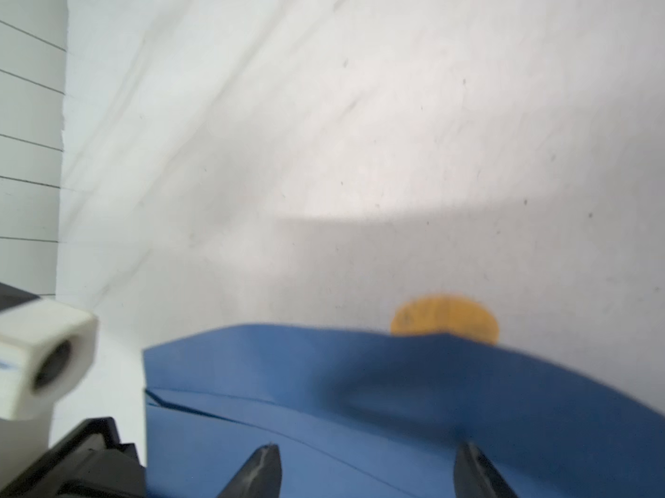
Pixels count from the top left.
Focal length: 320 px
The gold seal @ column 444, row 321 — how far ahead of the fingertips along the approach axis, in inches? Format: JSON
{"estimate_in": 1.9}

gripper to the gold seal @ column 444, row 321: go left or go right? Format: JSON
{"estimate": "right"}

